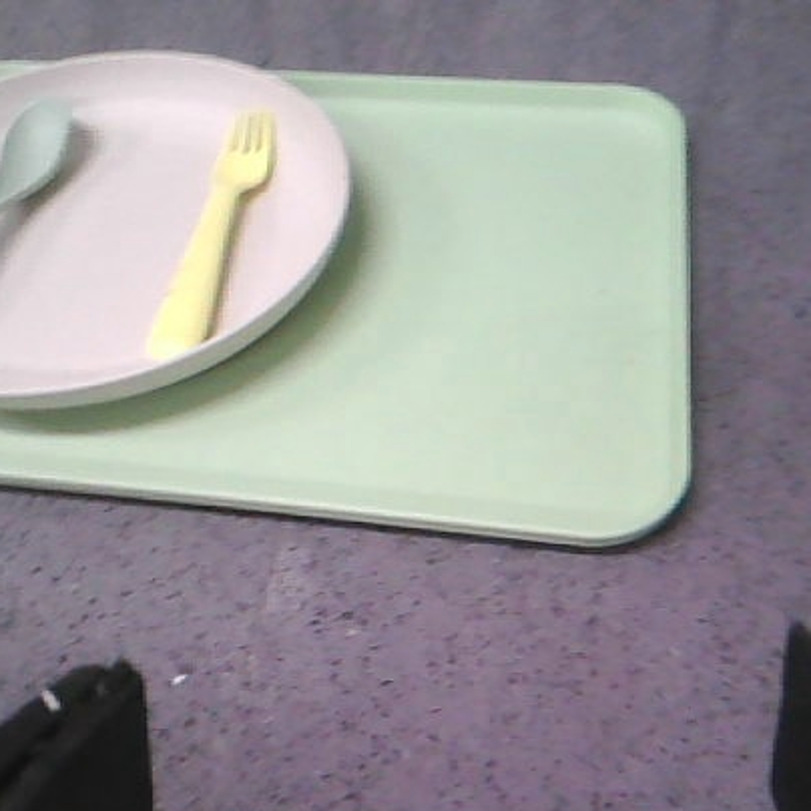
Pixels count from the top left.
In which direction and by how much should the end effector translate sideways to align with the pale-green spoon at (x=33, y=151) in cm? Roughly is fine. 19 centimetres left, roughly.
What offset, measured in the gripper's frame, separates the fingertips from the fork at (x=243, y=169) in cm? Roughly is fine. Head 9 centimetres left, 3 centimetres up and 38 centimetres forward.
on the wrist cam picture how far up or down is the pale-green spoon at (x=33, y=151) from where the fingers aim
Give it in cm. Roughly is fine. I'd say 4 centimetres up.
